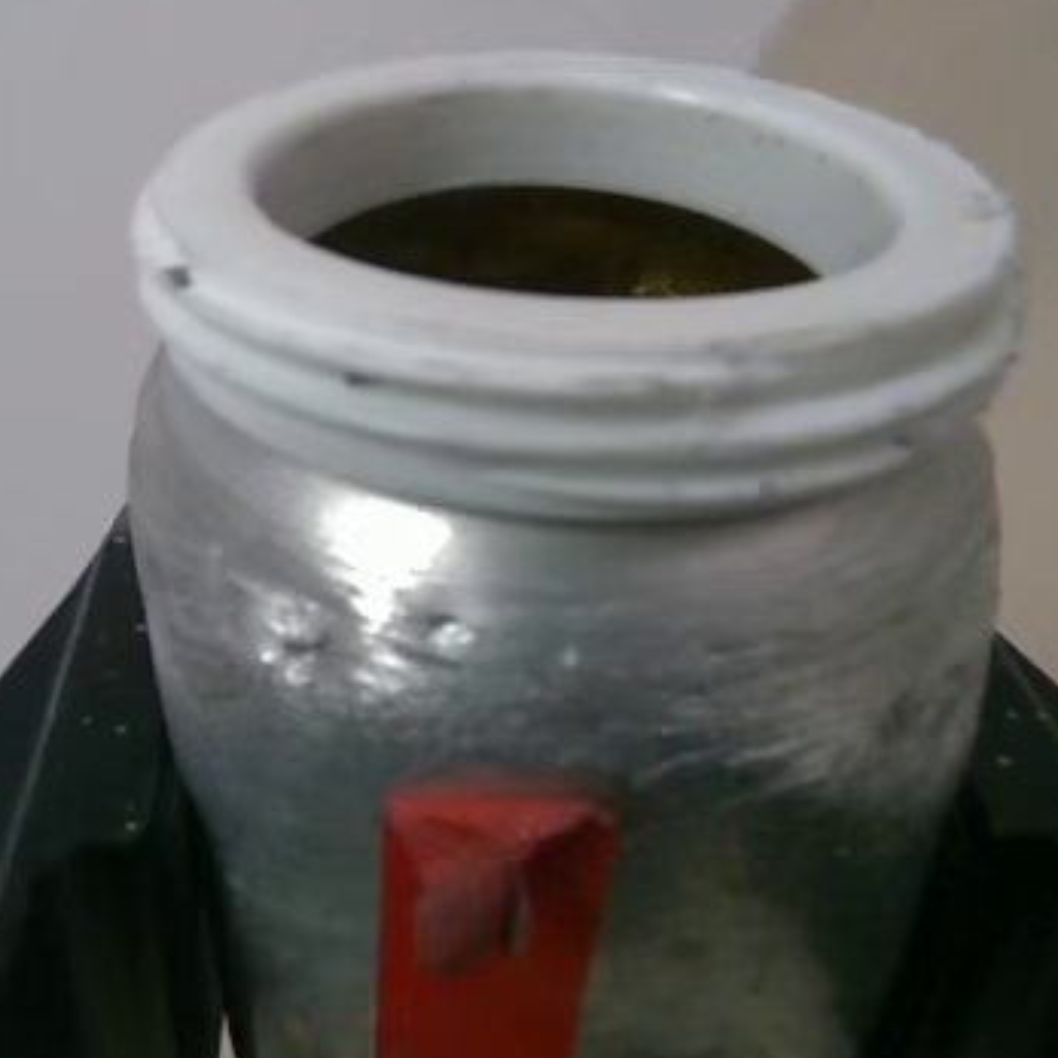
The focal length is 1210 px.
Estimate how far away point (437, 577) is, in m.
0.05
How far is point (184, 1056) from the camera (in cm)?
6.6
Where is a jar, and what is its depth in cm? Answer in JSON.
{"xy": [644, 550], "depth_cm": 5.4}
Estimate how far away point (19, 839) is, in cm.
5.8
